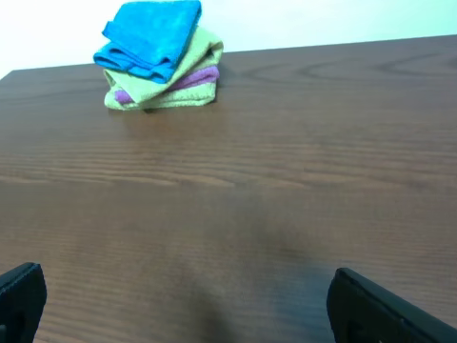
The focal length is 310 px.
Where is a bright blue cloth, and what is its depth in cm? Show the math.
Location: (149, 31)
Opposite edges: (114, 20), (186, 47)
Span in the image = sqrt((186 - 114)^2 + (47 - 20)^2) = 77 px
Real span ≈ 10.7 cm
Depth = focal length * real span / span in the image = 310 * 10.7 / 77 = 43.1 cm
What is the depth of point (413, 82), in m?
0.41
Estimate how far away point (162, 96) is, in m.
0.45
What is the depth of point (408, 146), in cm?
32.4
